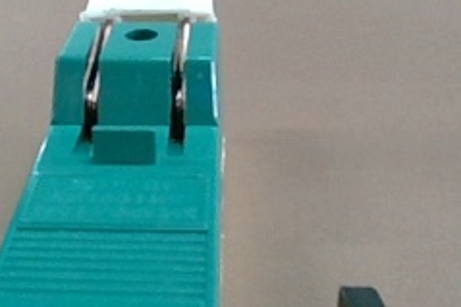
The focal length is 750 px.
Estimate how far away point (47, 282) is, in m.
0.138
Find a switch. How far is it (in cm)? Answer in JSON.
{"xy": [105, 224], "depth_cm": 15.2}
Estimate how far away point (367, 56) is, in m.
0.312
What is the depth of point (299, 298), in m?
0.177
